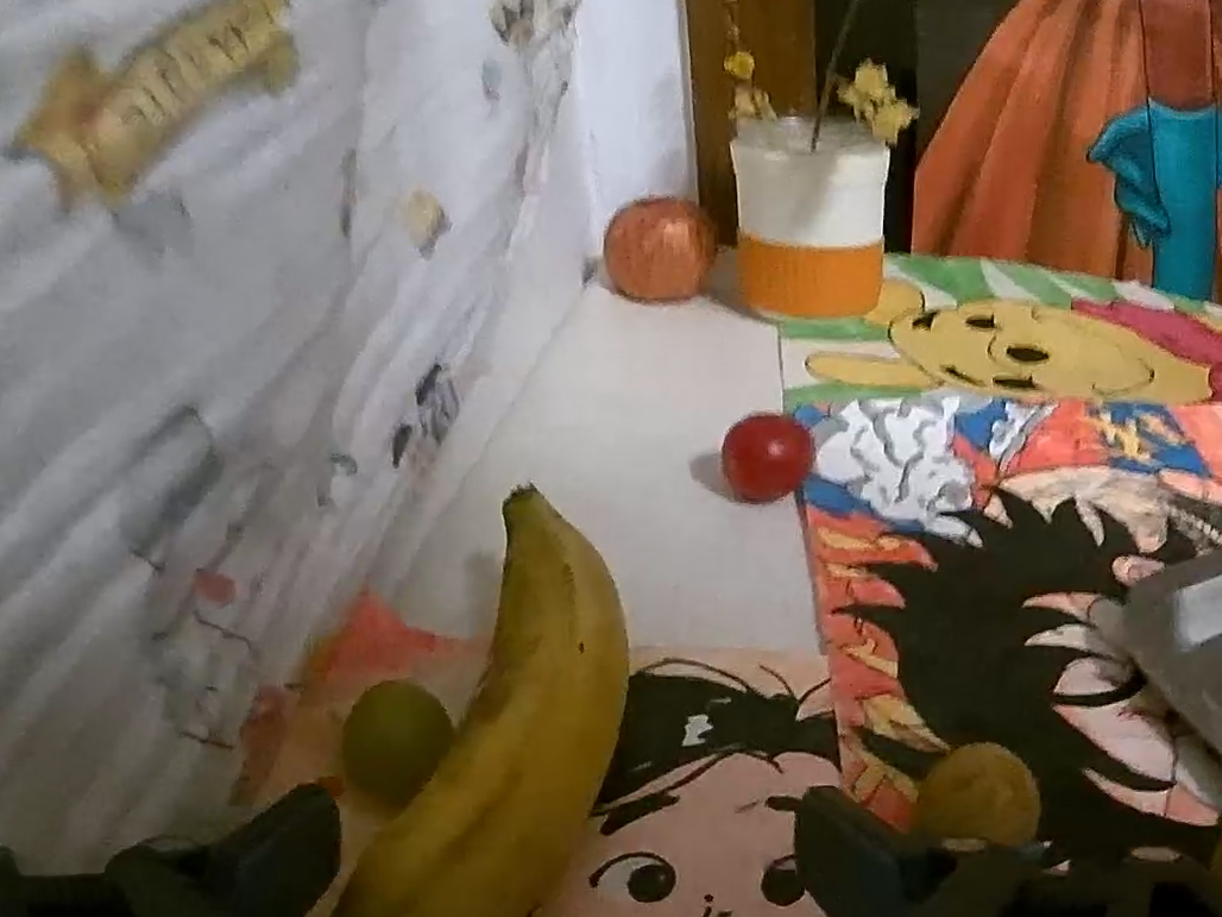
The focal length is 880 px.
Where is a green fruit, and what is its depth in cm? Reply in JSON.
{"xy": [395, 740], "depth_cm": 19.2}
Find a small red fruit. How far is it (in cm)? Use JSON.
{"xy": [766, 451], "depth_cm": 28.8}
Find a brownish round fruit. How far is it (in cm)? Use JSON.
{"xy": [660, 246], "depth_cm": 45.1}
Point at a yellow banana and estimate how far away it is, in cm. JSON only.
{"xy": [448, 880], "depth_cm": 14.5}
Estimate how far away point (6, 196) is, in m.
0.079
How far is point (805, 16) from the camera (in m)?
0.427
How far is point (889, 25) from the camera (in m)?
0.581
